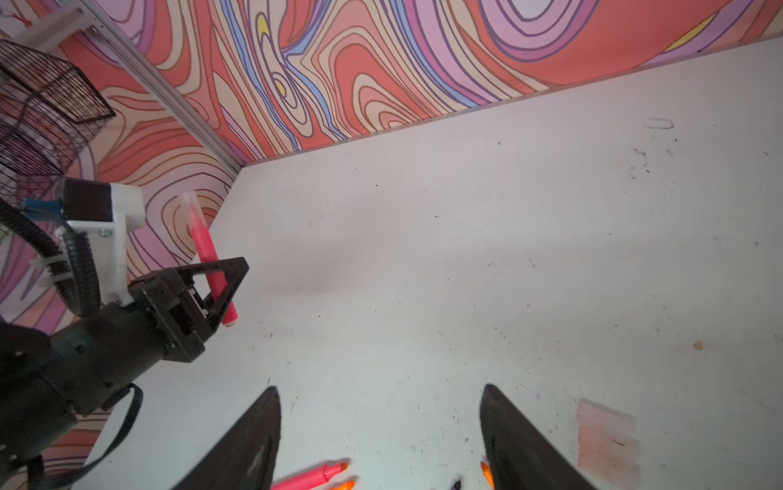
<question>For 'the gripper does not have the loose cap at x=607, y=437 on its ___ side' to be accurate in the camera view, which word goes in the blank, right or left?</question>
<answer>Left.</answer>
<question>From the camera's perspective, if the gripper moves sideways to knock the loose cap at x=607, y=437 aside, is the gripper side farthest from the loose cap at x=607, y=437 its right or left?</question>
<answer>Left.</answer>
